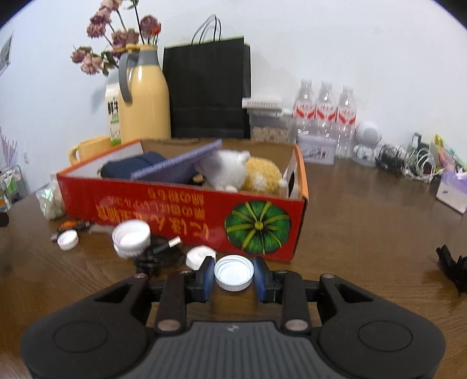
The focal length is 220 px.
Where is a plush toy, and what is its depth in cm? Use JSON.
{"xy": [224, 169], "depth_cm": 23.9}
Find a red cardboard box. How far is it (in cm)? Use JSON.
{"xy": [247, 224], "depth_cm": 19.3}
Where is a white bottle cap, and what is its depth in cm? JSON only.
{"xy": [67, 240], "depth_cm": 21.0}
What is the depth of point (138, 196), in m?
0.206
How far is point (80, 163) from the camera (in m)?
0.276
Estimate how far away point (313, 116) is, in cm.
54.9
